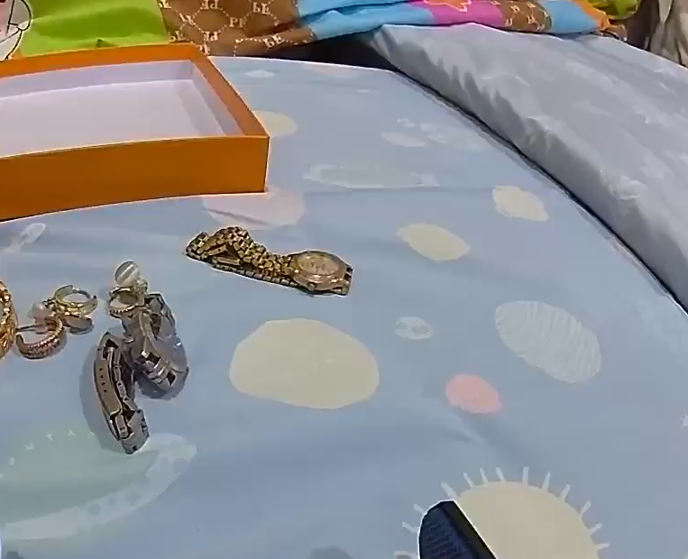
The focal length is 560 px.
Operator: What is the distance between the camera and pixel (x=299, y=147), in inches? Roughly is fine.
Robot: 13 inches.
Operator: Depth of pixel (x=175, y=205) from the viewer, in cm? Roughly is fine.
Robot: 25 centimeters.
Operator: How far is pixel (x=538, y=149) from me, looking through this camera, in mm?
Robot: 361 millimeters.
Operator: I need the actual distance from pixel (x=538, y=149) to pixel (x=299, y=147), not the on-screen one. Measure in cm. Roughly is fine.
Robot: 16 centimeters.
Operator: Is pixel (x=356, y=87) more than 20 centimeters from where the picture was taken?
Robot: Yes.
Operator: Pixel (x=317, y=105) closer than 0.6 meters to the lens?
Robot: Yes.
